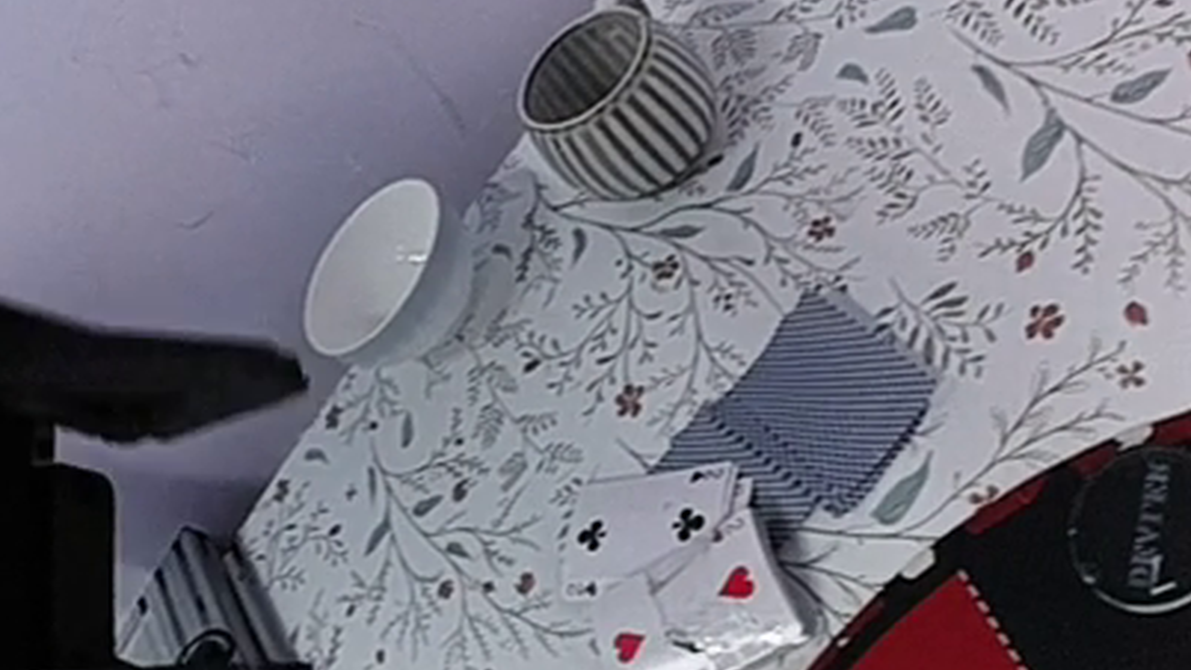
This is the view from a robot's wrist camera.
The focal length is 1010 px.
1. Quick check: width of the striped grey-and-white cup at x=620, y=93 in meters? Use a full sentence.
From the image, the width of the striped grey-and-white cup at x=620, y=93 is estimated at 0.098m.
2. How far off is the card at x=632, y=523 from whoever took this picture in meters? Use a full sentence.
The depth of the card at x=632, y=523 is 0.465m.
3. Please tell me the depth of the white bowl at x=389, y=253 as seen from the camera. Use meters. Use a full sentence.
The photo places the white bowl at x=389, y=253 at a depth of 0.619m.
